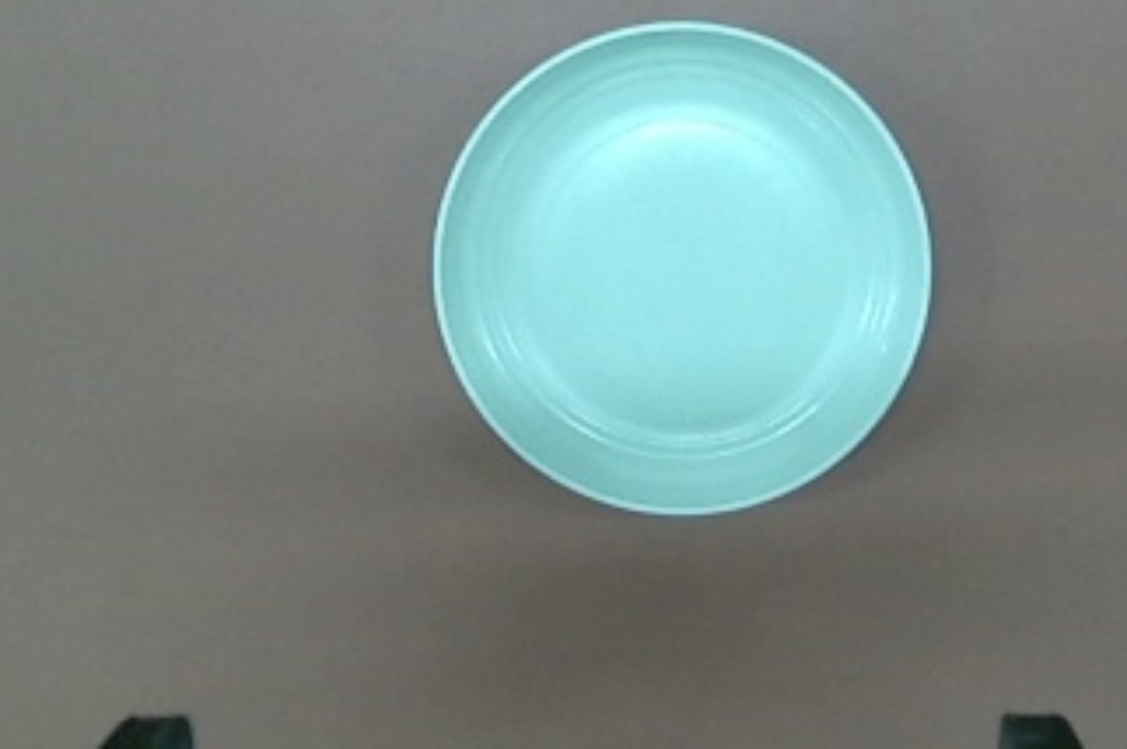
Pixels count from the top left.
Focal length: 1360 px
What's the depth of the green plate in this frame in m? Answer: 0.555 m
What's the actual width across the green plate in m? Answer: 0.196 m
